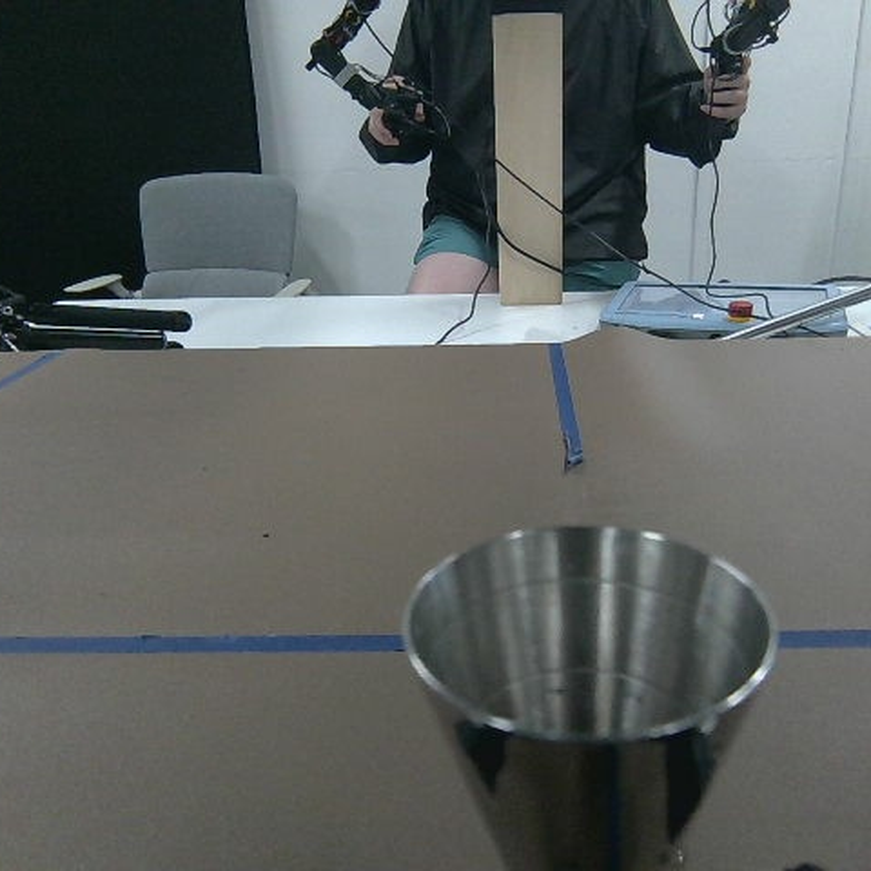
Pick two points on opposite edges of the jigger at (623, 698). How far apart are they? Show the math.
True size ≈ 4.2 cm
Edges: (430, 698), (748, 698)
Size in the image = 748 - 430 = 318 px
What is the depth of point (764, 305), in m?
1.08
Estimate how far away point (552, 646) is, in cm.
14.0
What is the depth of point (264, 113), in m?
2.35
